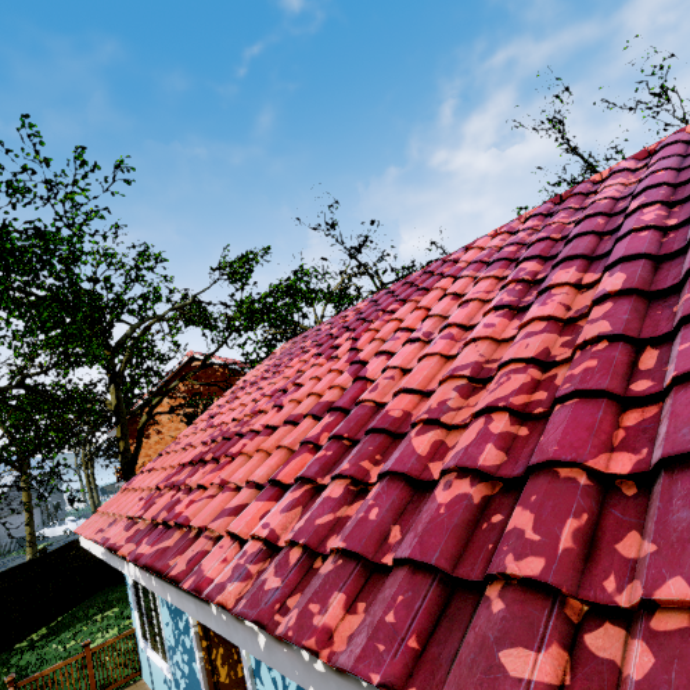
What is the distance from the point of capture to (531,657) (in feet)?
4.52

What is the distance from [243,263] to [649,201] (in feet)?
66.2

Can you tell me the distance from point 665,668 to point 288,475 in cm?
317

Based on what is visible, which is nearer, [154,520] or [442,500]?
[442,500]

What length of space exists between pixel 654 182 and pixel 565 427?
10.5ft

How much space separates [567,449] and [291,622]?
1.57m

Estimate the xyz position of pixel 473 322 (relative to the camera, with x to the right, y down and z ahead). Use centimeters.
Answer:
(125, -22, 428)

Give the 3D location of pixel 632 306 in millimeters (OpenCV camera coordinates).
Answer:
(1736, -228, 2634)

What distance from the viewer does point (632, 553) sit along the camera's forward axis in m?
1.50

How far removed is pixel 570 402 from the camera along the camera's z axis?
2244 mm

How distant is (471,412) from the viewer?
294cm

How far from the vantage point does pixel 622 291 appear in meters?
2.80

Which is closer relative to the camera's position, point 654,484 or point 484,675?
point 484,675

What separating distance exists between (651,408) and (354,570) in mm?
1653

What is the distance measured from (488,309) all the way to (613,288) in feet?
4.16

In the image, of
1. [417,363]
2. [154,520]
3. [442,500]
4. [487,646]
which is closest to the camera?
[487,646]

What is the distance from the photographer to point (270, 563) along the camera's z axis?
307 cm

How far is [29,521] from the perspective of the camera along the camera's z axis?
28111mm

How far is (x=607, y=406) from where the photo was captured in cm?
209

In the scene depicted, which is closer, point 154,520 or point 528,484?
point 528,484

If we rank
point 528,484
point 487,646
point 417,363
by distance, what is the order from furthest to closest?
point 417,363
point 528,484
point 487,646

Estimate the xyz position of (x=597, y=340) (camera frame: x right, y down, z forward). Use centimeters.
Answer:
(147, -3, 254)

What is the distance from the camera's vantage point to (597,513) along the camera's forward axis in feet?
5.62
